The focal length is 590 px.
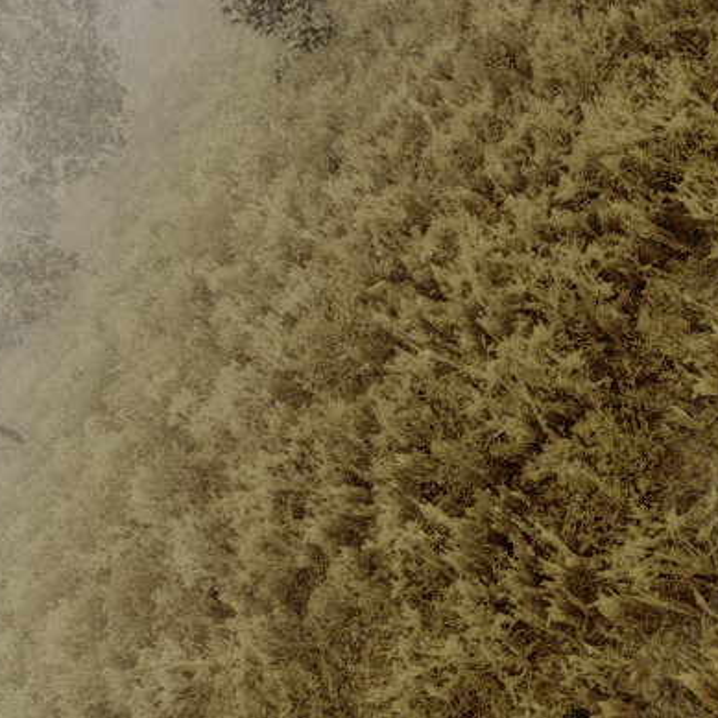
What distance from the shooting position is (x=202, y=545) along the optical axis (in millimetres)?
4776

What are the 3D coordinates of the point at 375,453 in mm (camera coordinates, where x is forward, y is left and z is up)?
(4127, -96, -670)

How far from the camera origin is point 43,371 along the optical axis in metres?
12.1

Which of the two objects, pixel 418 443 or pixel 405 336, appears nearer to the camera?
pixel 418 443

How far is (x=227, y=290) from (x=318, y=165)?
1854 mm

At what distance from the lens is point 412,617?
310cm

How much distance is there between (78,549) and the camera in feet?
21.0

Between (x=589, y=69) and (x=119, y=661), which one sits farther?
(x=119, y=661)

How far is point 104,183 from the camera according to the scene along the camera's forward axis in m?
15.6

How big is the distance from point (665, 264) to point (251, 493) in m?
3.27

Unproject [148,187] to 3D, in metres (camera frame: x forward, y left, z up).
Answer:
(11.87, 4.34, 3.47)

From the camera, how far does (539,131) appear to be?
4.48 meters

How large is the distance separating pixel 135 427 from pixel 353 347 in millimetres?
3063

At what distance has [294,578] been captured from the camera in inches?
175

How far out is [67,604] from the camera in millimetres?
5750

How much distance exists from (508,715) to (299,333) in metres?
2.90

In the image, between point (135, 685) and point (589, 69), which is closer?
point (589, 69)

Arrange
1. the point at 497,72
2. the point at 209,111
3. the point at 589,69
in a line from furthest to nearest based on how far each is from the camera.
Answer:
the point at 209,111 > the point at 497,72 > the point at 589,69

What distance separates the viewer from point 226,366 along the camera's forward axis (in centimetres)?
616

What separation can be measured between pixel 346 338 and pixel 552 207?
1.75 m

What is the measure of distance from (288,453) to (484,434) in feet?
6.38

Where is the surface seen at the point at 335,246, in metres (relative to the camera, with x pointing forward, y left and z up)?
(5.15, 0.24, 0.95)

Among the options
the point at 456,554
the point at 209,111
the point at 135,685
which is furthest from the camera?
the point at 209,111
